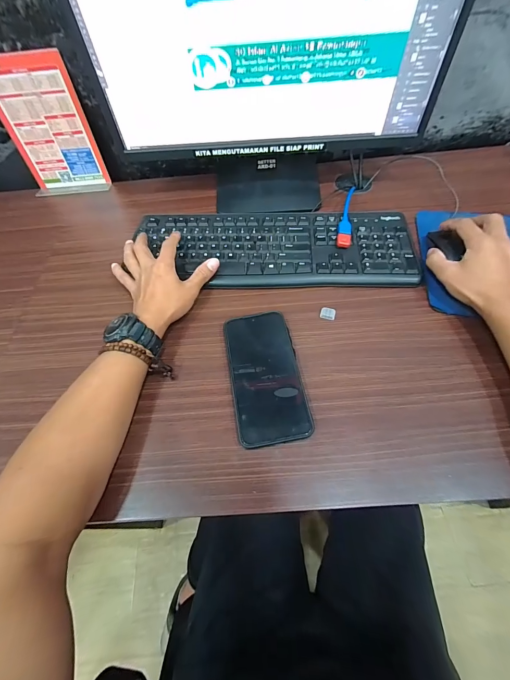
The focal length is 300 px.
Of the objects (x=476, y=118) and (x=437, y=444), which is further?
(x=476, y=118)

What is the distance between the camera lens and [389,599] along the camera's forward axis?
1.464 ft

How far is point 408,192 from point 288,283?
0.330 meters

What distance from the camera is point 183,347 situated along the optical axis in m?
0.390

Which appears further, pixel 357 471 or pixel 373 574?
pixel 373 574

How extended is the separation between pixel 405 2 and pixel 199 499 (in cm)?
61.4

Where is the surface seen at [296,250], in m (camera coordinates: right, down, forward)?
(0.062, -0.136, 0.445)

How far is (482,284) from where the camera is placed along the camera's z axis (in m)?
0.354

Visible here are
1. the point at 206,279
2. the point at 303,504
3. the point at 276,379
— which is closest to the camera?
the point at 303,504

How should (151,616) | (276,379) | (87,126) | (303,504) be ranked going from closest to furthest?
(303,504) < (276,379) < (87,126) < (151,616)

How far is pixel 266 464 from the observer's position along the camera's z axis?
318 mm

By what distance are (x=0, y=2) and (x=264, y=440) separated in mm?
706

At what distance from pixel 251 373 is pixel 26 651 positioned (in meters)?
0.262

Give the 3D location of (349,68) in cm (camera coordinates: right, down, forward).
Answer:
(13.1, -37.8, 39.5)

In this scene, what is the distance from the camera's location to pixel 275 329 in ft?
1.232

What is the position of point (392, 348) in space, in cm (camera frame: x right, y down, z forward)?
(17.0, 0.9, 37.7)

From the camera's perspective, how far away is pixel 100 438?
281 millimetres

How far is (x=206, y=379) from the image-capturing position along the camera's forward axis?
36.7 cm

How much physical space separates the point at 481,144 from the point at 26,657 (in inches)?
38.23

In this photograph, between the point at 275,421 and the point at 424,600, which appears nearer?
the point at 275,421

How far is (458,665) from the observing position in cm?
85.4

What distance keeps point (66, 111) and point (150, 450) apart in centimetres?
59.5

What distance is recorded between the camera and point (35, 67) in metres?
0.451
